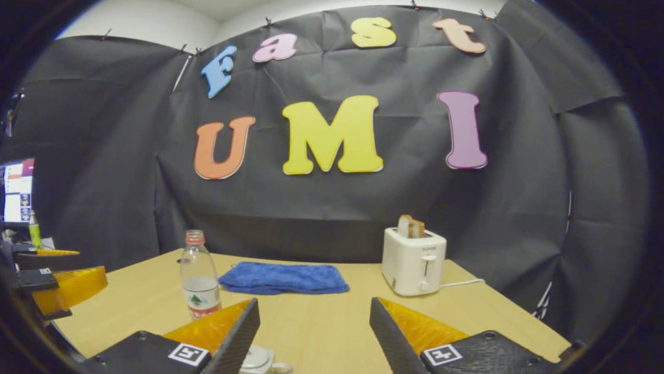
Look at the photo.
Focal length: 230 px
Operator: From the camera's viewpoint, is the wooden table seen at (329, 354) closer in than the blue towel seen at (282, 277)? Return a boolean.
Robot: True
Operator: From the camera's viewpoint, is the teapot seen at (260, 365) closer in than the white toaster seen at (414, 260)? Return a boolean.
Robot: True
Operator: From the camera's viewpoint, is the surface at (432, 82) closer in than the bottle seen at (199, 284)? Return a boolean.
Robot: False
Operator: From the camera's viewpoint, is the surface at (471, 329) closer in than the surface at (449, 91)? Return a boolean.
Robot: True
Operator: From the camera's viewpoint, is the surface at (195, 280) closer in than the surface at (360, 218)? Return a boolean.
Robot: True
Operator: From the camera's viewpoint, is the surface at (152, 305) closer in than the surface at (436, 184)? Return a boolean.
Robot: True
